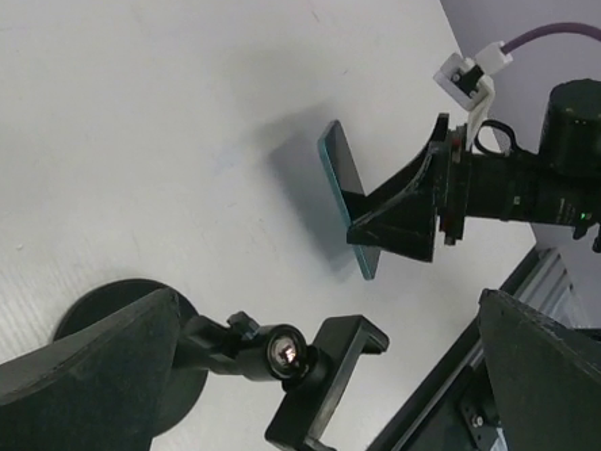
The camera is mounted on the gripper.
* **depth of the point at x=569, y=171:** 15.5 inches
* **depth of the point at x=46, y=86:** 15.2 inches
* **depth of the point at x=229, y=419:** 16.5 inches
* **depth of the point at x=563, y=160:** 15.2 inches
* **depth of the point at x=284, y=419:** 9.9 inches
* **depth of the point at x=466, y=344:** 25.3 inches
